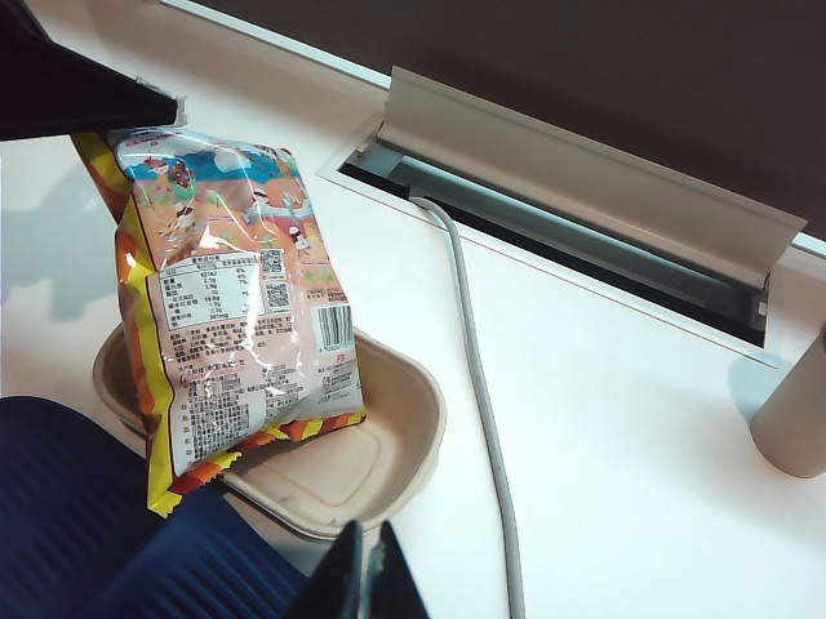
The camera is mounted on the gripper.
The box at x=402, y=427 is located 253 mm from the end effector's fingertips.
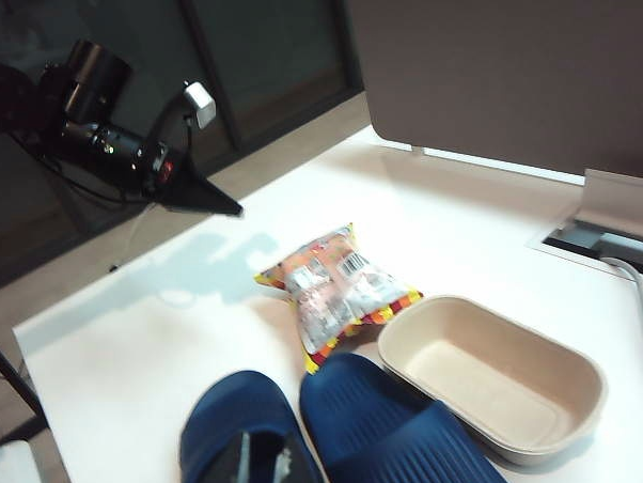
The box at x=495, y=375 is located 410 mm from the end effector's fingertips.
